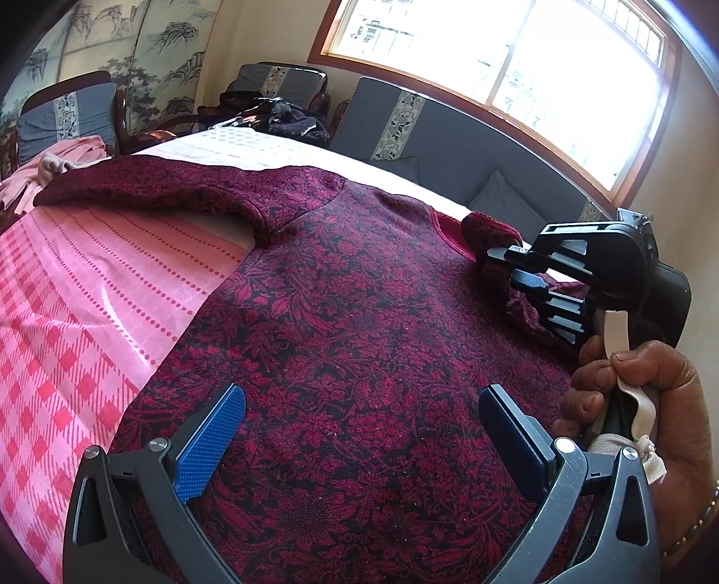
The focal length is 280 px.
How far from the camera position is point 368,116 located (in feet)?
3.57

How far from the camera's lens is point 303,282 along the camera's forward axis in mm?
178

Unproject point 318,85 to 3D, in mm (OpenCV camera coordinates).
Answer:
(-217, -1105, 1063)

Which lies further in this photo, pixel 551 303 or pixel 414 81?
pixel 414 81

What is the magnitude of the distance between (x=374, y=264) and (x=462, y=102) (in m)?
1.38

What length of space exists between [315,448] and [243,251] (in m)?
0.16

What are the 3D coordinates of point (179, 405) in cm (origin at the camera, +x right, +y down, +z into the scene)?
(-7.9, 4.4, 9.5)

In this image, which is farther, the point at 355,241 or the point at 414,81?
the point at 414,81

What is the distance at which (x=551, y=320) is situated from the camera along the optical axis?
0.21 meters

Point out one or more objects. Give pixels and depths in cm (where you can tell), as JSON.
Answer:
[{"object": "bright window", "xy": [516, 67]}, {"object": "dark red sweater", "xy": [359, 306], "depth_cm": 17.7}, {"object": "pink checked tablecloth", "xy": [81, 314]}]

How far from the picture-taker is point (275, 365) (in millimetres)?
131

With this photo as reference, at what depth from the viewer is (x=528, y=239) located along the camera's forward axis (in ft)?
3.43

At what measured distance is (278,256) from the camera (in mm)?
193

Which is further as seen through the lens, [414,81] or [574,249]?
[414,81]

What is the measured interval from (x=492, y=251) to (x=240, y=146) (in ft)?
1.42

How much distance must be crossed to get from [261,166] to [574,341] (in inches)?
17.03

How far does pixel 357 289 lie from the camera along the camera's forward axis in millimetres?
188

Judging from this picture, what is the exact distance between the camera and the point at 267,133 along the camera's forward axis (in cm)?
71.9
